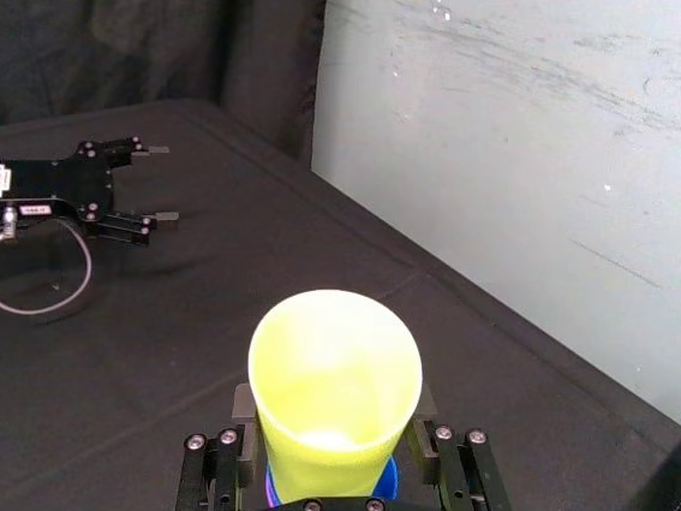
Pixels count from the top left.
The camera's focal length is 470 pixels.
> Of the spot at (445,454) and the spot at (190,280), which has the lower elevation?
The spot at (190,280).
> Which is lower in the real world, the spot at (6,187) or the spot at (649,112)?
The spot at (6,187).
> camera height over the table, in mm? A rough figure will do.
311 millimeters.
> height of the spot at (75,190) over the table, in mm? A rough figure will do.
109 millimeters.
